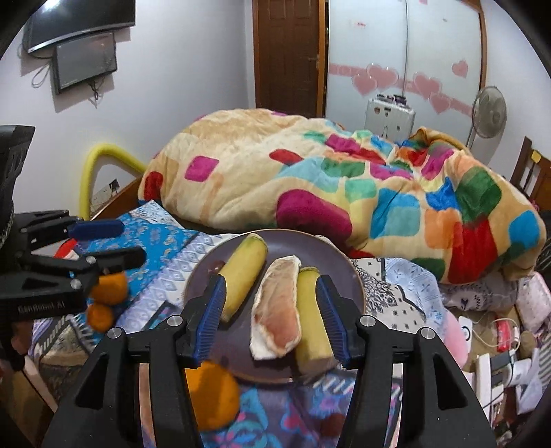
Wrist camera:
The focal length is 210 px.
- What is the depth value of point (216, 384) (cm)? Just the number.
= 12.1
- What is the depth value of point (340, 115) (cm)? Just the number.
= 163.3
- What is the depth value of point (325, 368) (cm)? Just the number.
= 14.3
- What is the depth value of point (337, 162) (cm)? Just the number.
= 59.9
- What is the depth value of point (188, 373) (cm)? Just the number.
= 12.4
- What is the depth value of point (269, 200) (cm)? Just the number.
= 41.7
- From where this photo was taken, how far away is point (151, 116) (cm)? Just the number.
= 118.7
